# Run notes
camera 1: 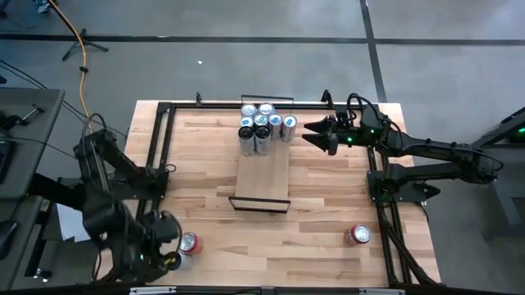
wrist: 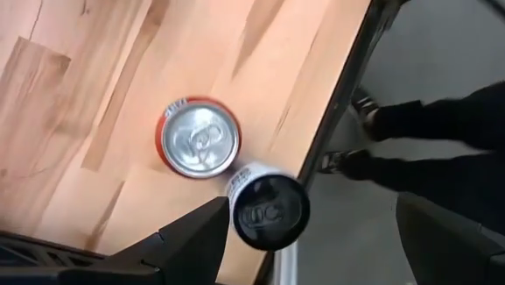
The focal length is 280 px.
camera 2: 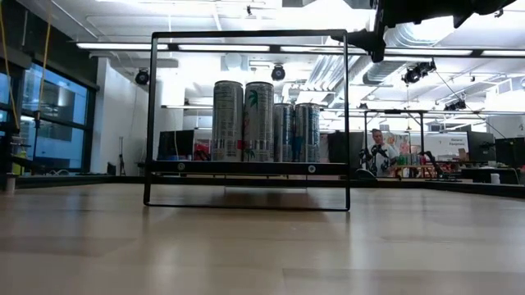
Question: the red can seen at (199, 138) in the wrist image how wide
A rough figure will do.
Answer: 6 centimetres

